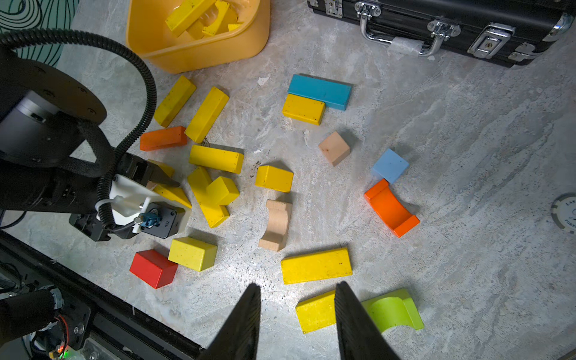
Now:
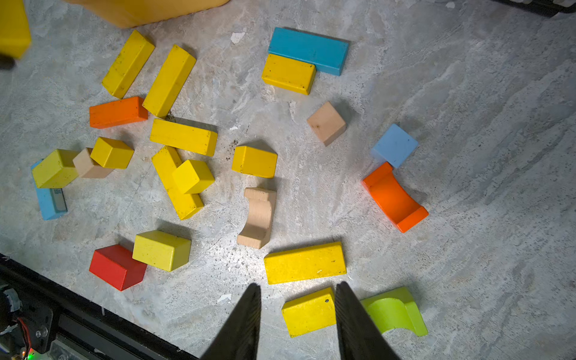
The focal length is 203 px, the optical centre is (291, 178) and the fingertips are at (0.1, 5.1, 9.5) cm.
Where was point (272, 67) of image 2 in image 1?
[290, 104]
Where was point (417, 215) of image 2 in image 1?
[410, 222]
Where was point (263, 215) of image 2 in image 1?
[280, 223]
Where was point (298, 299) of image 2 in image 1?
[310, 299]
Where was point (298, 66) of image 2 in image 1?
[311, 103]
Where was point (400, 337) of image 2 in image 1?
[402, 336]
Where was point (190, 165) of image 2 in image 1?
[221, 181]
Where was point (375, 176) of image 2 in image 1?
[374, 190]
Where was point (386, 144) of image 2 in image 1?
[382, 164]
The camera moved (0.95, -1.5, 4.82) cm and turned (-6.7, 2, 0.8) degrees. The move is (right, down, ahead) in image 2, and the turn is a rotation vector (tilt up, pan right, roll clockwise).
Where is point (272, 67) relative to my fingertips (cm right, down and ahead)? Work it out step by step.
Match in image 1: (290, 104)
Lens distortion: small
With the camera's turn undone = (290, 104) rotated by (6.7, -2, -0.8) degrees = (281, 76)
Disparity in x = 281 - 272 = 9 px, too small to triangulate
Estimated depth ≈ 24.0 cm
Right of the camera ≈ -2.2 cm
Down from the camera ≈ -12.2 cm
From the fingertips = (right, down, depth) - fingertips = (-2.2, -12.2, 24.0) - (0.1, 5.1, 9.5) = (-2.3, -17.3, 14.5) cm
Between the fingers? no
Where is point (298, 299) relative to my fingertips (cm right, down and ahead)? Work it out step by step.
Match in image 1: (310, 299)
Lens distortion: small
With the camera's turn undone = (310, 299) rotated by (6.7, -2, -0.8) degrees = (303, 268)
Disparity in y = 268 - 299 = -31 px
Pixels from centre = 268 - 178 = 90 px
Depth = (focal length · move down - pixels from centre · move ahead) / disparity = (203 · (-1.5) - 90 · 4.82) / (-31) = (-304.5 - 433.8) / (-31) = -738.3 / (-31) = 23.8 cm
Right of the camera ≈ 0.9 cm
Down from the camera ≈ 13.3 cm
From the fingertips = (right, down, depth) - fingertips = (0.9, 13.3, 23.8) - (0.1, 5.1, 9.5) = (0.8, 8.2, 14.3) cm
Between the fingers? no
